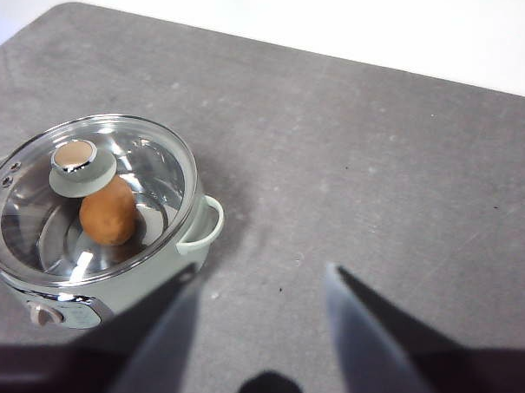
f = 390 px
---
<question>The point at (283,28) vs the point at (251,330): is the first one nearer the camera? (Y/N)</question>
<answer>N.</answer>
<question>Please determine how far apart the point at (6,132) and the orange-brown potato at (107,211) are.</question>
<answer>That's roughly 15 inches.</answer>
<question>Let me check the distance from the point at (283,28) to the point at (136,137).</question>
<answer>approx 18 inches</answer>
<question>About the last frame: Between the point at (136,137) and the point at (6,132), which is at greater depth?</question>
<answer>Looks like the point at (6,132).</answer>
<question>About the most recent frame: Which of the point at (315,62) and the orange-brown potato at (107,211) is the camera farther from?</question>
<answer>The point at (315,62) sits farther back.</answer>
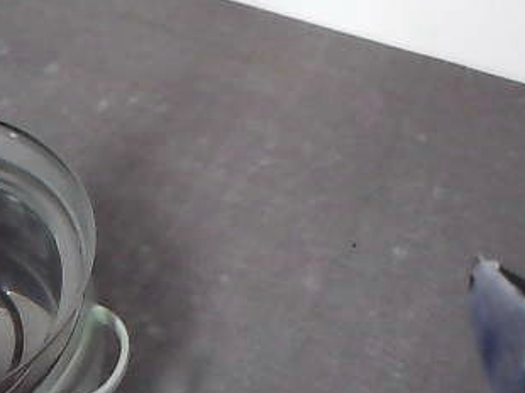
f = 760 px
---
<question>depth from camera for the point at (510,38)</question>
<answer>Looks like 32 inches.</answer>
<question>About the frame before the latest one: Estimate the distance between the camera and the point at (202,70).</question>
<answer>It's about 31 inches away.</answer>
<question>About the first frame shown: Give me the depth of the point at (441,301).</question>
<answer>Its depth is about 20 inches.</answer>
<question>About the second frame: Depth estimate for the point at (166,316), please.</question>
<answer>The depth is 25 inches.</answer>
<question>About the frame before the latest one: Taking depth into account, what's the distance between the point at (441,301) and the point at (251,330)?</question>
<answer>It's about 10 inches.</answer>
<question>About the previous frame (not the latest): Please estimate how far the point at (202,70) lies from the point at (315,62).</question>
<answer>Approximately 9 inches.</answer>
